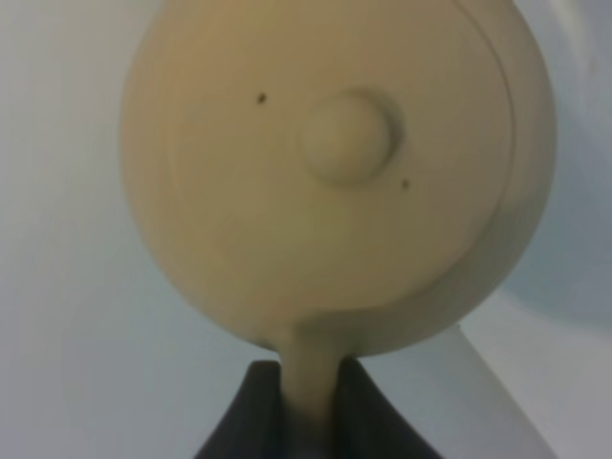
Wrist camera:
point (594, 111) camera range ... 18.4 centimeters
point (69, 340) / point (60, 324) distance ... 0.9 centimeters
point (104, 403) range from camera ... 29.5 centimeters
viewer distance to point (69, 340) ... 29.6 centimeters
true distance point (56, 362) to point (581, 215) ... 25.1 centimeters
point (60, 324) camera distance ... 29.5 centimeters
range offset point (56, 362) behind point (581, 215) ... 9.1 centimeters
